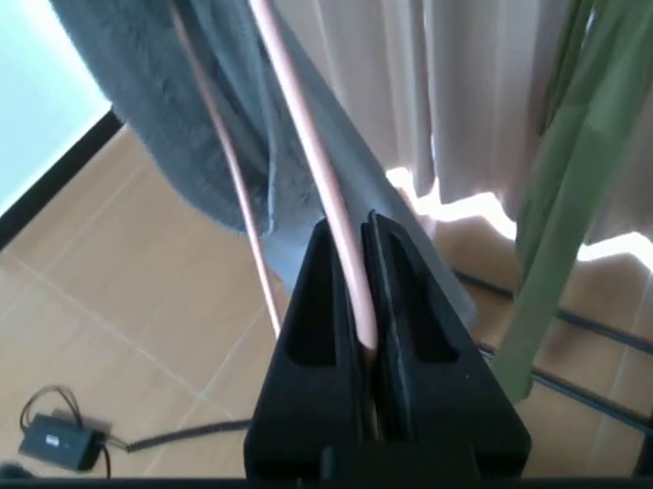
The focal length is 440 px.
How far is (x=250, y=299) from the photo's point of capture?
3.677 feet

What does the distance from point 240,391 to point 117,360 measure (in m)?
0.353

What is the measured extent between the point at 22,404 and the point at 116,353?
10.43 inches

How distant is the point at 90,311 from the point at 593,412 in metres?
1.220

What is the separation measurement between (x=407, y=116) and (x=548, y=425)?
705 mm

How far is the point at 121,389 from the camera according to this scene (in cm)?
106.5

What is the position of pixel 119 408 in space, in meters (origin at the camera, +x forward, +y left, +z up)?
(1.041, 0.491, -0.388)

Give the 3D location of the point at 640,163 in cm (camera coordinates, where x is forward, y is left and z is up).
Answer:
(81.5, -58.0, 15.0)

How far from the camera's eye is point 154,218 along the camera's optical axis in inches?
52.27

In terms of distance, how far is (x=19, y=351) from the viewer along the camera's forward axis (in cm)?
119.4

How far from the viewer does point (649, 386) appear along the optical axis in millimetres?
825

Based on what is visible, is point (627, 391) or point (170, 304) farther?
point (170, 304)

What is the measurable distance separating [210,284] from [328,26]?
2.252ft

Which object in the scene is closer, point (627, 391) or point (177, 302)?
point (627, 391)

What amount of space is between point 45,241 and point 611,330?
1.563m

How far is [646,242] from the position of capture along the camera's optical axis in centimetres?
94.6

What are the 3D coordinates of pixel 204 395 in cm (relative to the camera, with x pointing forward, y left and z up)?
(100.8, 27.8, -34.6)

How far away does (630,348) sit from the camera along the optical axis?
868 millimetres

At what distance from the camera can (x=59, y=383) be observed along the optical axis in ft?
3.648

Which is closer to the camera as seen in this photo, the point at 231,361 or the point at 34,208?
the point at 231,361

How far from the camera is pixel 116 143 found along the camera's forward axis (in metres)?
1.541
